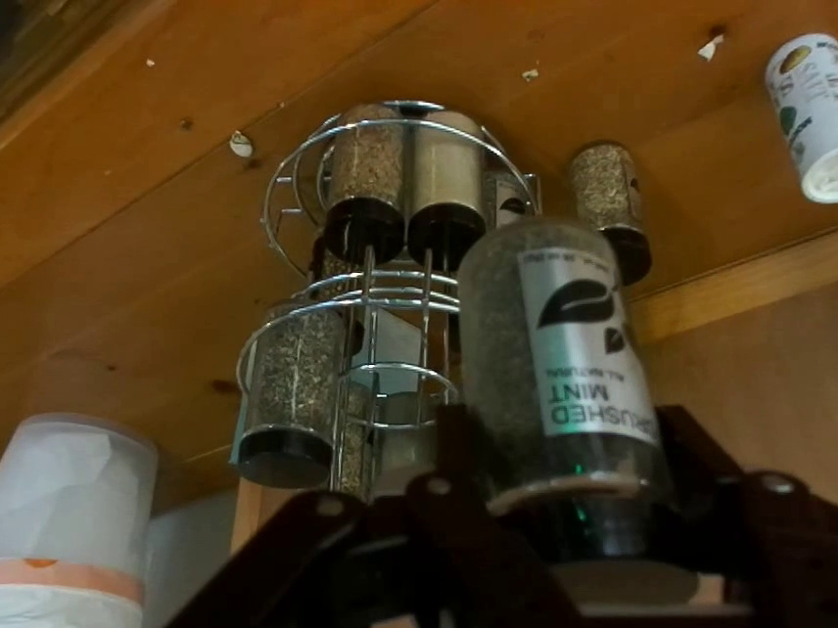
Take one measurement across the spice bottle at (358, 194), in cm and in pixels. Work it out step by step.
Actual size ≈ 4.0 cm
Edges: (328, 194), (401, 194)
Size in pixels = 401 - 328 = 73 px
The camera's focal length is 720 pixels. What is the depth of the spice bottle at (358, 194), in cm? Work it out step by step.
Depth = focal length · actual size / size in pixels = 720 · 4.0 / 73 = 39.5 cm
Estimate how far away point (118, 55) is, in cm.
41.9
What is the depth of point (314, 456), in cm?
33.5
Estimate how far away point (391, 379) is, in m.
0.423
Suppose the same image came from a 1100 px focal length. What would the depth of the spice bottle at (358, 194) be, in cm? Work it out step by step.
Depth = focal length · actual size / size in pixels = 1100 · 4.0 / 73 = 60.3 cm
